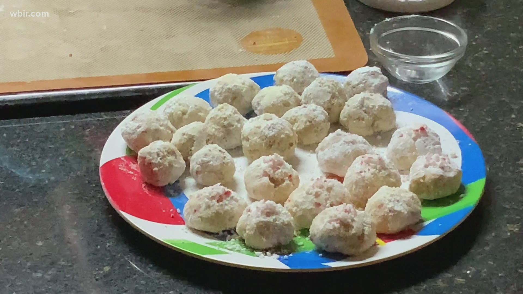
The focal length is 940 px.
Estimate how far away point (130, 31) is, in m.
0.966
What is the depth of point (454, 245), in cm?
63.7
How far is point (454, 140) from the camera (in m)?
0.719
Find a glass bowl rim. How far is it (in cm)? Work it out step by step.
Pixel: (419, 57)
Edge pixels: (370, 40), (466, 46)
Size in pixels = sqrt((466 - 370)^2 + (46 - 40)^2) = 96 px
True size ≈ 8.5 cm
Distance from the camera = focal length * true size / size in pixels = 940 * 8.5 / 96 = 83.2 cm
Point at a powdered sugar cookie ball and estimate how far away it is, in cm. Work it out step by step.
Pixel: (342, 230)
Edge pixels: (310, 227), (375, 233)
Size in pixels = sqrt((375 - 310)^2 + (233 - 227)^2) = 65 px
True size ≈ 4.2 cm
Distance from the camera = focal length * true size / size in pixels = 940 * 4.2 / 65 = 60.7 cm
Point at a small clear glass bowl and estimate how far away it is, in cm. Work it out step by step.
Pixel: (417, 46)
Edge pixels: (370, 44), (464, 49)
Size in pixels = sqrt((464 - 370)^2 + (49 - 44)^2) = 94 px
True size ≈ 8.9 cm
Distance from the camera = focal length * true size / size in pixels = 940 * 8.9 / 94 = 89.0 cm
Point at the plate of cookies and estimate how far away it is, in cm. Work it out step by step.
Pixel: (293, 170)
Edge pixels: (100, 168), (484, 170)
Size in pixels = sqrt((484 - 100)^2 + (170 - 168)^2) = 384 px
True size ≈ 27.8 cm
Distance from the camera = focal length * true size / size in pixels = 940 * 27.8 / 384 = 68.1 cm
